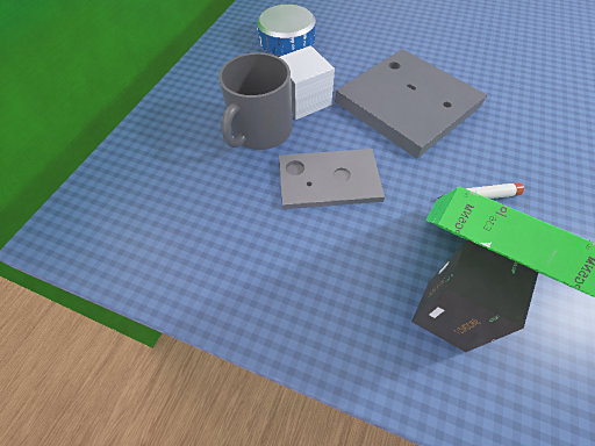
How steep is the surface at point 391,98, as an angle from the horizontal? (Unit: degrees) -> 0°
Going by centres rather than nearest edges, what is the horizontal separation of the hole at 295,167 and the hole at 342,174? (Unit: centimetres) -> 5.2 cm
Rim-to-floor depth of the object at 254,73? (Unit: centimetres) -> 6.9 cm
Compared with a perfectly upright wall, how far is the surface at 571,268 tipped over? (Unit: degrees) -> 54°
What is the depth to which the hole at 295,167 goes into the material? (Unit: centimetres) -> 0.6 cm
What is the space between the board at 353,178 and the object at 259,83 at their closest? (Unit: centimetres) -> 2.1 cm
